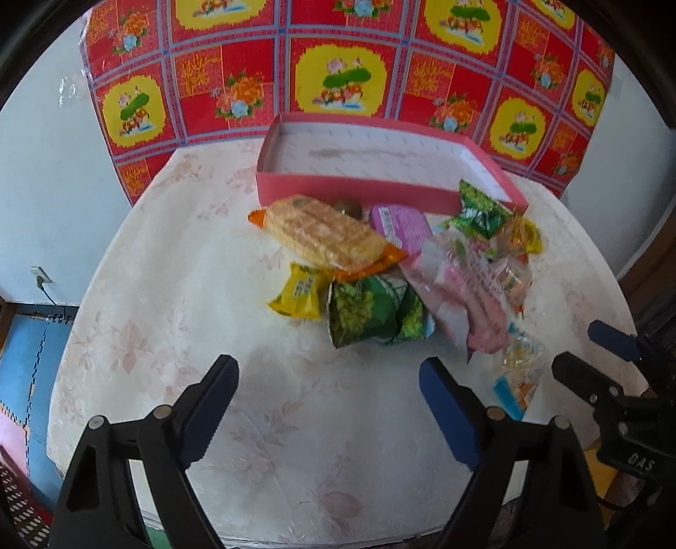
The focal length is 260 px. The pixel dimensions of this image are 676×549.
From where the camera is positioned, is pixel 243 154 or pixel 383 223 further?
pixel 243 154

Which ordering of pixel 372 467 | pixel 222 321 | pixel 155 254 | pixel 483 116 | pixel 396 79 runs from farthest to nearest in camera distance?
pixel 483 116
pixel 396 79
pixel 155 254
pixel 222 321
pixel 372 467

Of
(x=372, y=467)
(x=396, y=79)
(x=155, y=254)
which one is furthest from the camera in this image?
(x=396, y=79)

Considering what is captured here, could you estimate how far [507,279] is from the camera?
0.160m

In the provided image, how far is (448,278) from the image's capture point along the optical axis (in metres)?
0.113

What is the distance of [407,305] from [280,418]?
87 mm

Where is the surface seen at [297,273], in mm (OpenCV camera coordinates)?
(-17, -8, 147)

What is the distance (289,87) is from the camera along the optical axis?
0.249 m

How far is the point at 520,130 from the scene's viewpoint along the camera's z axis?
0.271m

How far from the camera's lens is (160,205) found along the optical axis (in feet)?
0.669

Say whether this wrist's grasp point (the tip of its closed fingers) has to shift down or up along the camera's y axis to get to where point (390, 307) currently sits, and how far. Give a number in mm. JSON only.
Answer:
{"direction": "up", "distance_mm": 26}

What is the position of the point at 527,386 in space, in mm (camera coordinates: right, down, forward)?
(117, 58, 110)

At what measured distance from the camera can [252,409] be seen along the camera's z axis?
0.386 feet

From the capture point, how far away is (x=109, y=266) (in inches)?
6.18

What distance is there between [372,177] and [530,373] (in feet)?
0.737

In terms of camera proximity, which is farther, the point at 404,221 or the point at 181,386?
the point at 404,221

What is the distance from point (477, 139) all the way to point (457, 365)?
1.182 ft

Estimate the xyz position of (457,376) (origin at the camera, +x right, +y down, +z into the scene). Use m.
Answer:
(0.078, 0.053, 0.134)

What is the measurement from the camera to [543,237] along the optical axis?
22.7cm

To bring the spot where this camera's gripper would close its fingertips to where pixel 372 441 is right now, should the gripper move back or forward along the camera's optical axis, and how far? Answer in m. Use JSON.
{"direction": "back", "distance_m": 0.018}

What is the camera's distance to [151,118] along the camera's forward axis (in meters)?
0.239

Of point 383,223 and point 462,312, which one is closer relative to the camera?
point 462,312

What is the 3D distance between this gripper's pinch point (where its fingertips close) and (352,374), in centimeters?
1.8

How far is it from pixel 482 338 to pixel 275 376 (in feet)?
0.353

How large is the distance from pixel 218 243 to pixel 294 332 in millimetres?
94

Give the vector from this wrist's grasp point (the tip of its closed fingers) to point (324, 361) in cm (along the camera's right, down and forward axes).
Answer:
(-0.1, 0.5, 0.6)

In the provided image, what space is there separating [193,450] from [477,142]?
46.5cm
